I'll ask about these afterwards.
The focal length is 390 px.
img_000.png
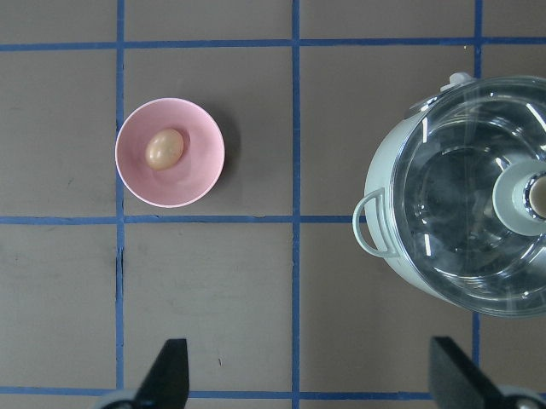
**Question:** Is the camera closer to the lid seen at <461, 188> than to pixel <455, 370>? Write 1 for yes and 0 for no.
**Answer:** 0

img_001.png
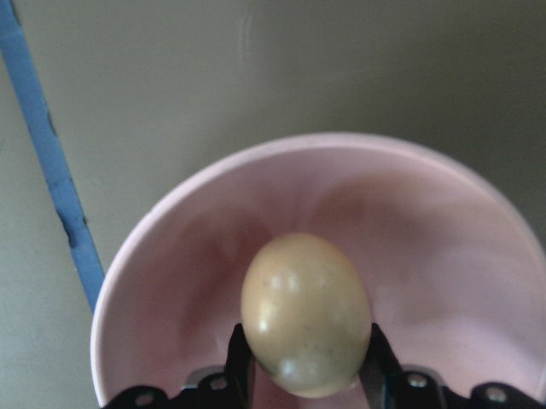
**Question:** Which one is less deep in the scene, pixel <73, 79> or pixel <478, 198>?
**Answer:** pixel <478, 198>

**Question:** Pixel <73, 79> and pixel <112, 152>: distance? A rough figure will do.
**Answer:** roughly 3 cm

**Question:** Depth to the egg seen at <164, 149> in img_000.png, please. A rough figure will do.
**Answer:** roughly 51 cm

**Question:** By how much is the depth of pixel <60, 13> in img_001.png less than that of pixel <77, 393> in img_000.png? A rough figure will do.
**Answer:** 40 cm

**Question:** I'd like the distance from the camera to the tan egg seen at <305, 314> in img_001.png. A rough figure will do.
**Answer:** roughly 12 cm

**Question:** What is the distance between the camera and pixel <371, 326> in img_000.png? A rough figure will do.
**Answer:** roughly 53 cm

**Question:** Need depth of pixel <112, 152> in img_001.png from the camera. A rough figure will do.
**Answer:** roughly 15 cm

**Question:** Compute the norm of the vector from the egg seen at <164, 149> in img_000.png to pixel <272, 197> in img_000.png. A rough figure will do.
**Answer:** roughly 15 cm

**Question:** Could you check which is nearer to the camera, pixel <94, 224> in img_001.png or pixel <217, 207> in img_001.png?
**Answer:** pixel <217, 207> in img_001.png

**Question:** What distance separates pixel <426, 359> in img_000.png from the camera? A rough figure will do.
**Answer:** roughly 52 cm

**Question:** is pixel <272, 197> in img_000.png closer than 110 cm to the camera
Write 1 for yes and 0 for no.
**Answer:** 1

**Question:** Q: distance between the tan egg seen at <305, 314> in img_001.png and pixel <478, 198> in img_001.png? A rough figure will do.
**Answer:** roughly 6 cm

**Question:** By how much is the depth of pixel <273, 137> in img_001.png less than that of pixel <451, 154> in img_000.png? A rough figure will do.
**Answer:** 33 cm

